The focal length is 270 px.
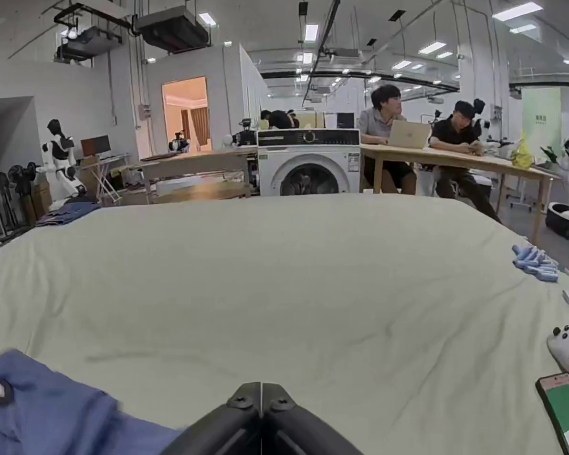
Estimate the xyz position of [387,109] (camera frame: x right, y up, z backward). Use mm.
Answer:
(845, 978, -2028)

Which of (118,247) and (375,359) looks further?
(118,247)

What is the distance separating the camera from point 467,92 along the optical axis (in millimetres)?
4916

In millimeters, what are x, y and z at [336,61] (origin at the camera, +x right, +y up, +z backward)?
(1580, 4893, -7052)

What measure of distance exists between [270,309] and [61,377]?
1.053ft

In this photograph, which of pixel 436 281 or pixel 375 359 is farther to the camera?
pixel 436 281

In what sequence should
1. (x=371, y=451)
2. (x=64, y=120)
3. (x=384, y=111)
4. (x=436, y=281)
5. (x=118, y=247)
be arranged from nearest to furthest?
(x=371, y=451)
(x=436, y=281)
(x=118, y=247)
(x=384, y=111)
(x=64, y=120)

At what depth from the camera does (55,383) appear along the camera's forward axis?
0.22m

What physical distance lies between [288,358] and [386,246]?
40.6 cm

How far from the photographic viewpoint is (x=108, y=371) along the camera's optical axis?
0.852ft

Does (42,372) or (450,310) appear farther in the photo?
(450,310)

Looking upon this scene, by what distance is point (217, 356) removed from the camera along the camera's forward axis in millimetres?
303

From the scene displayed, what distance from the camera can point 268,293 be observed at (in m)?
0.44

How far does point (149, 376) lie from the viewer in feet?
0.86

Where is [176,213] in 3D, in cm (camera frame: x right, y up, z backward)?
(-39.4, 5.7, -95.0)

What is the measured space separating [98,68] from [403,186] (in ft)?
21.90

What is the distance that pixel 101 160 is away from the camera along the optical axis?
424.6 cm

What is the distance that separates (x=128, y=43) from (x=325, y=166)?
20.072ft

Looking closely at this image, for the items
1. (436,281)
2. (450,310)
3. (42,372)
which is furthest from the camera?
(436,281)

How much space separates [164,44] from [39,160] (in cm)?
340.0

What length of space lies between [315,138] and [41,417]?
1550mm

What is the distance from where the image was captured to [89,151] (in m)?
4.31

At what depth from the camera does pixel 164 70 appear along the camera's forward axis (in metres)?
5.42
